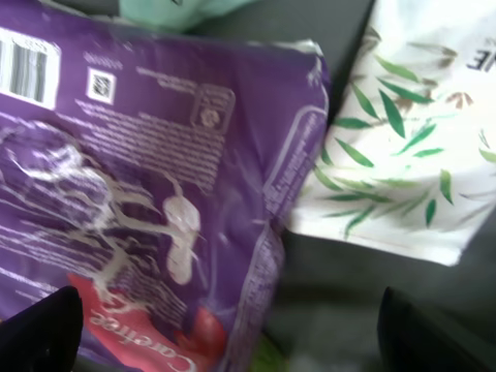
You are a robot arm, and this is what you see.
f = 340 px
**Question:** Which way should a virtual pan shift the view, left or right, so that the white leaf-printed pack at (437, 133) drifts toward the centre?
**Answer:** right

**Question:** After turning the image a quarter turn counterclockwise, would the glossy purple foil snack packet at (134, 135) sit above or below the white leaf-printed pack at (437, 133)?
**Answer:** below

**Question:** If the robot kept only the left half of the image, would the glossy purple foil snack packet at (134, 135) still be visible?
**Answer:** yes

